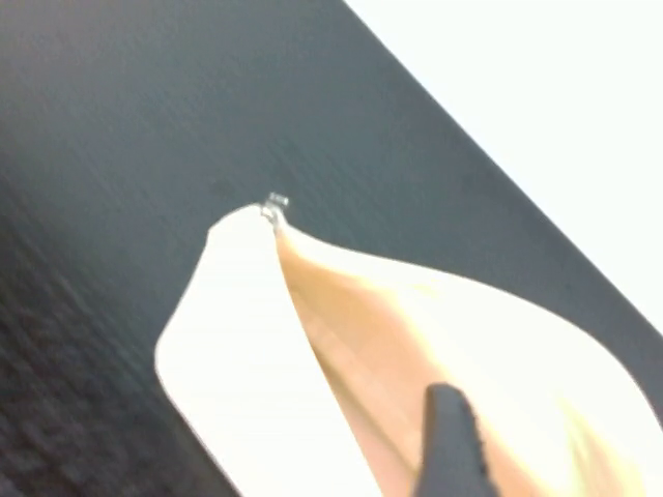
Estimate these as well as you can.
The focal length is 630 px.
[INFO] line length the surface at (194, 202) to the surface at (499, 134) (inches): 7.3
[INFO] which farther the surface at (499, 134) or the surface at (64, 202): surface at (499, 134)
[INFO] the surface at (95, 457) vs the surface at (45, 130) nearer: surface at (95, 457)
[INFO] farther target (the surface at (194, 202), the surface at (270, 21)): surface at (270, 21)
[INFO] depth to the surface at (110, 235) (inches): 10.7
[INFO] the surface at (270, 21) / the surface at (64, 202) distance (inches): 5.9
